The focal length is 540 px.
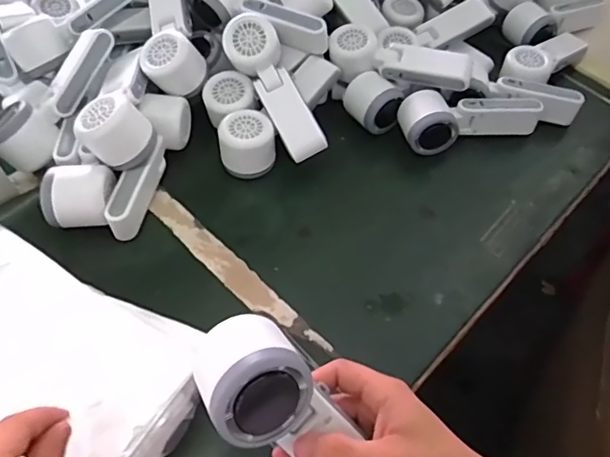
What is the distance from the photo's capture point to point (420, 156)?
61.7 centimetres

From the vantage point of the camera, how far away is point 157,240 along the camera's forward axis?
1.782ft

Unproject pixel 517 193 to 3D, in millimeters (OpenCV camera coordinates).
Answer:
(236, -39, 579)

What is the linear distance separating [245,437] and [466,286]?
279mm

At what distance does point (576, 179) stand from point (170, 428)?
1.579 ft

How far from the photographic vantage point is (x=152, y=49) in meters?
0.569

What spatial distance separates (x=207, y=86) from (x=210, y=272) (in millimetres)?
210

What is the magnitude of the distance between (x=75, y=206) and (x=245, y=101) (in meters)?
0.200

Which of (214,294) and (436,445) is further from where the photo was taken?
(214,294)

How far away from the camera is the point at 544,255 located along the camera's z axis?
1.357 metres

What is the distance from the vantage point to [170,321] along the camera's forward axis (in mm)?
460

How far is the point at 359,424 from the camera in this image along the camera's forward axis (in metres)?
0.372

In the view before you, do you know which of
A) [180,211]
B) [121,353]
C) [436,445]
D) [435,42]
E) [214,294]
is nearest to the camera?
[436,445]

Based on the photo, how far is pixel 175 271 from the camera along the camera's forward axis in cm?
52.3

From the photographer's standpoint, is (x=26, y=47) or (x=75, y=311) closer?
(x=75, y=311)

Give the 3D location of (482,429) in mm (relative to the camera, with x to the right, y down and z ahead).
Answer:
(312, 351, 948)

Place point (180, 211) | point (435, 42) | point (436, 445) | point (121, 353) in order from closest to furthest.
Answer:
point (436, 445)
point (121, 353)
point (180, 211)
point (435, 42)

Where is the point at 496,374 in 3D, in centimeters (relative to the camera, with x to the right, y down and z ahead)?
(34.2, 25.9, 95.6)

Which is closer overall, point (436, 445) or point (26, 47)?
point (436, 445)

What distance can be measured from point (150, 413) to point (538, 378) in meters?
0.728

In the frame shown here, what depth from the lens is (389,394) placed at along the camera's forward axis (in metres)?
0.354

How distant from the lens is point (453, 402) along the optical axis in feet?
3.195

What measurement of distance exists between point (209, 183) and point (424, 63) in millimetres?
275
